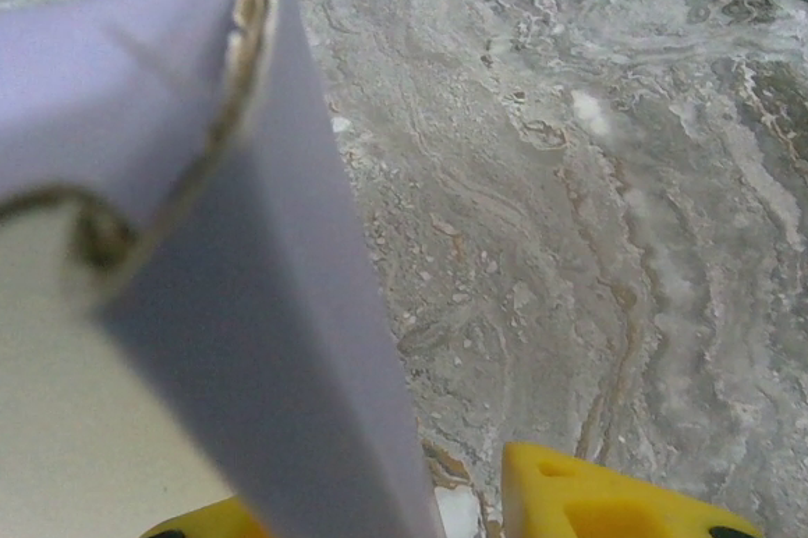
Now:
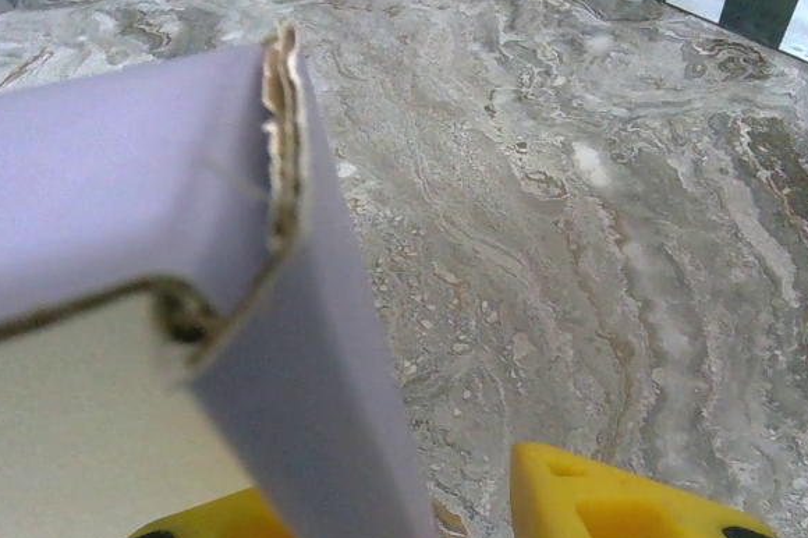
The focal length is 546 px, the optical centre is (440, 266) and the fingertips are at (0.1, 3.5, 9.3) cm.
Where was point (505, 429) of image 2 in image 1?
[506, 377]
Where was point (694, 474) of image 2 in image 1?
[696, 416]
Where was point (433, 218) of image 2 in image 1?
[430, 170]
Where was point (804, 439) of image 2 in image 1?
[807, 380]
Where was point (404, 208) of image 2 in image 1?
[400, 161]
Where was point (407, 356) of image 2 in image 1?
[406, 307]
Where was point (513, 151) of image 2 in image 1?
[511, 101]
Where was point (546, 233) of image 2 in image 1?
[546, 182]
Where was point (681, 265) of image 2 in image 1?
[684, 211]
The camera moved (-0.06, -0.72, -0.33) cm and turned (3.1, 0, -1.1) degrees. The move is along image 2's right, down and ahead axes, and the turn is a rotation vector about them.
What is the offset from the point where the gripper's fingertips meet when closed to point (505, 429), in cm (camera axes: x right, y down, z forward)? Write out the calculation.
In image 1: (506, 377)
Lens distortion: small
Without the rotation = (506, 377) rotated by (-3.1, 0, 1.1) degrees = (504, 409)
Shift in y = 409 − 429 = -20 px
Pixels from centre = 409 − 266 = 143 px
Depth = (focal length × move down − pixels from centre × move ahead) / shift = (546 × (-0.72) − 143 × (-0.33)) / (-20) = (-393.12 − (-47.19)) / (-20) = -345.93 / (-20) = 17.3 cm
Right of the camera = (x − centre x) × depth / focal length = (505 − 440) × 17.3 / 546 = 2.1 cm
Down from the camera = (y − centre y) × depth / focal length = (429 − 266) × 17.3 / 546 = 5.2 cm
Offset = (right, down, depth) − fingertips = (2.1, 5.2, 17.3) − (0.1, 3.5, 9.3) = (2.0, 1.7, 8.0) cm
Between the fingers? no
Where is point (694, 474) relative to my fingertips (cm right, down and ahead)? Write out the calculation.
In image 1: (696, 416)
Lens distortion: small
Without the rotation = (696, 416) rotated by (-3.1, 0, 1.1) degrees = (697, 453)
Shift in y = 453 − 474 = -21 px
Pixels from centre = 453 − 266 = 187 px
Depth = (focal length × move down − pixels from centre × move ahead) / shift = (546 × (-0.72) − 187 × (-0.33)) / (-21) = (-393.12 − (-61.71)) / (-21) = -331.41 / (-21) = 15.8 cm
Right of the camera = (x − centre x) × depth / focal length = (694 − 440) × 15.8 / 546 = 7.4 cm
Down from the camera = (y − centre y) × depth / focal length = (474 − 266) × 15.8 / 546 = 6.0 cm
Offset = (right, down, depth) − fingertips = (7.4, 6.0, 15.8) − (0.1, 3.5, 9.3) = (7.3, 2.5, 6.5) cm
Between the fingers? no
